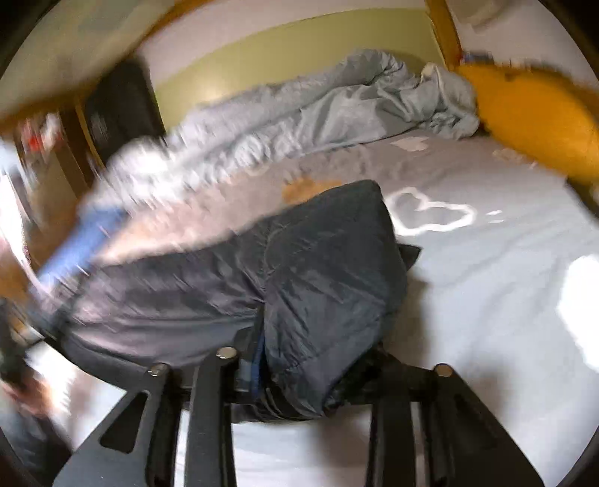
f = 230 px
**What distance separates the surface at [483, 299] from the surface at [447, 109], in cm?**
70.0

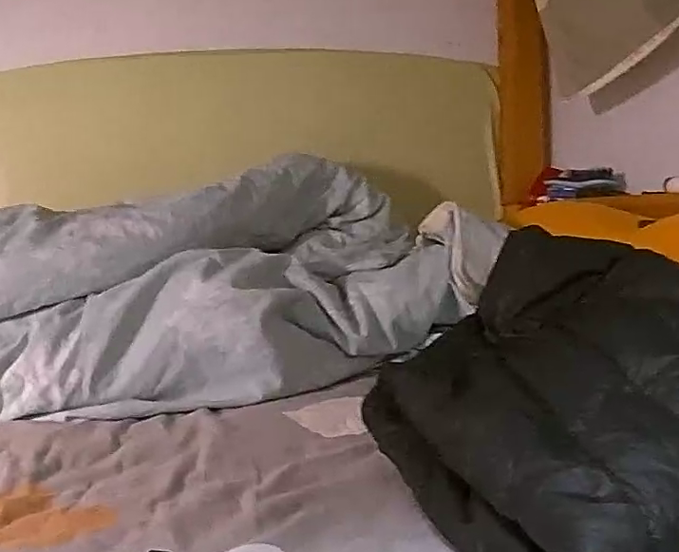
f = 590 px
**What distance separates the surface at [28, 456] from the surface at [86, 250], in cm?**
28.4

